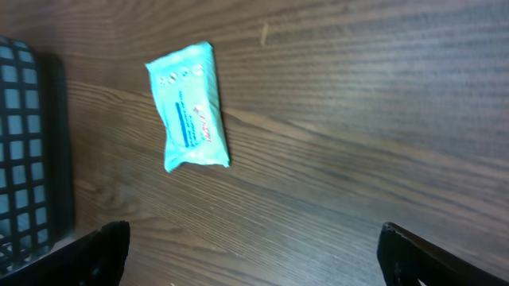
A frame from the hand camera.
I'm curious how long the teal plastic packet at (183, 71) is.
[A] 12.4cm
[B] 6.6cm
[A] 12.4cm
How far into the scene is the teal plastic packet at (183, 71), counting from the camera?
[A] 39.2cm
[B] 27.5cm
[B] 27.5cm
